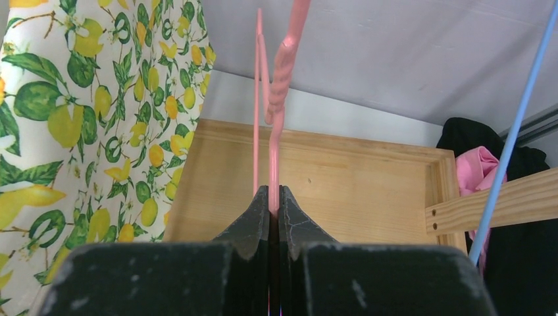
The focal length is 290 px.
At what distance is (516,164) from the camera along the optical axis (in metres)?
0.470

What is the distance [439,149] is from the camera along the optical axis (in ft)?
1.607

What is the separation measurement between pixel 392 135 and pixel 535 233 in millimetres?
259

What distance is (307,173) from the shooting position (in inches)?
19.45

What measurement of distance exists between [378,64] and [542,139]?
1.060ft

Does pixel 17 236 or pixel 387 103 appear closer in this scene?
pixel 17 236

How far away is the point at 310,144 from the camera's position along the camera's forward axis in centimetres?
49.5

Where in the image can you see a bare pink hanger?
[279,79]

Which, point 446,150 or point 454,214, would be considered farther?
point 446,150

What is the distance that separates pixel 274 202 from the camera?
117 millimetres

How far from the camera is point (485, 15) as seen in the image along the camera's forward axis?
35.5 cm

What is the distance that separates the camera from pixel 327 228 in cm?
46.7

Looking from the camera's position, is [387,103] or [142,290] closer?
[142,290]

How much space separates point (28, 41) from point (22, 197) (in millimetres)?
79

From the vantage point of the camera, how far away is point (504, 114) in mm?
510

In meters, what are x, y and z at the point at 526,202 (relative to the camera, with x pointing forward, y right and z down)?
(0.313, 0.276, 0.048)

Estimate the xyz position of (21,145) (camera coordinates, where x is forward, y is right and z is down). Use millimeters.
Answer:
(141, -128, -7)

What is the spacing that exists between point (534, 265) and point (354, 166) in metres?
0.291
